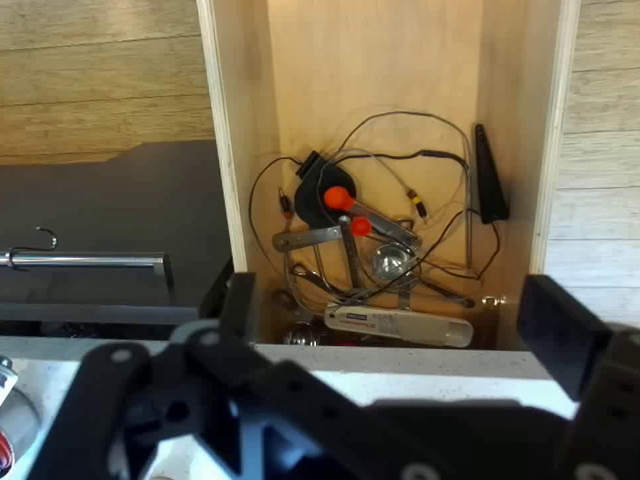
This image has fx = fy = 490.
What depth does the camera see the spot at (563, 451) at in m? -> 0.077 m
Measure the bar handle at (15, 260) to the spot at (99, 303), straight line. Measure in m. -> 0.125 m
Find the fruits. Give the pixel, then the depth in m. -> Not in frame
